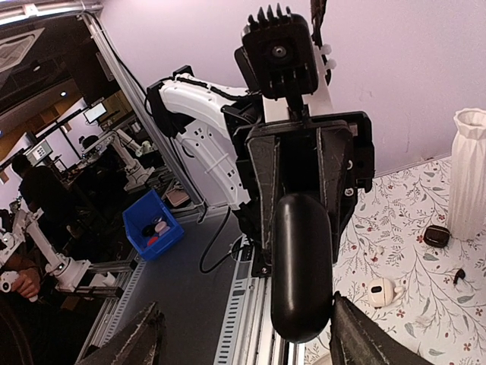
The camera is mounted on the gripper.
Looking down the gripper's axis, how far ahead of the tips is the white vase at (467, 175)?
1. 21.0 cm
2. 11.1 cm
1
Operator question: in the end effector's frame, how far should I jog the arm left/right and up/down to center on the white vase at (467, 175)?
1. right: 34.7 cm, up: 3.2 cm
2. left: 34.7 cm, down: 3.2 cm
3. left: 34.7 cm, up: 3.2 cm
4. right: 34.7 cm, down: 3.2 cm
4
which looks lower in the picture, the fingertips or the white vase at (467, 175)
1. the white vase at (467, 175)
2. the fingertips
2
